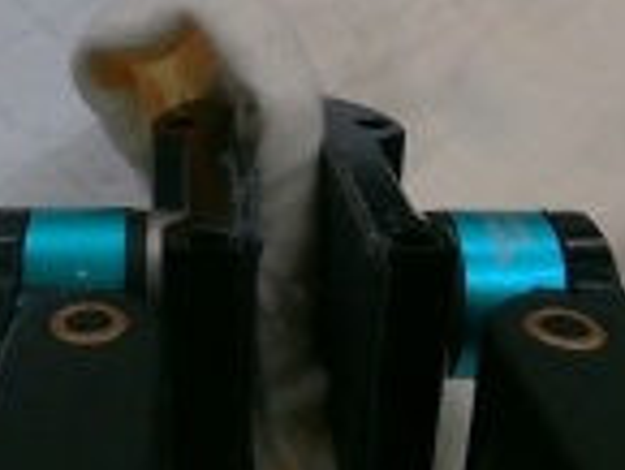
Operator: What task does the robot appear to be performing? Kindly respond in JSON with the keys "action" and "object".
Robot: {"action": "grasping or handling", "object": "whitish fabric-like item"}
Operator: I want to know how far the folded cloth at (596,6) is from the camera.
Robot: 0.192 meters
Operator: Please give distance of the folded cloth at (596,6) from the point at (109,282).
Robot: 0.141 meters
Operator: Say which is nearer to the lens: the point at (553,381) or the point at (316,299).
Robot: the point at (553,381)
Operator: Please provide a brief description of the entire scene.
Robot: A black gripper with bright blue cylindrical parts on either side is seen from a close, wrist-mounted viewpoint. A soft, whitish fabric-like item with an orange-brown patch lies between and beyond its two jaws. The background is a pale, blurry surface.
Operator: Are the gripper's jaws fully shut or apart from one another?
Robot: Apart from one another
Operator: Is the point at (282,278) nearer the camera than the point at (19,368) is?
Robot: no
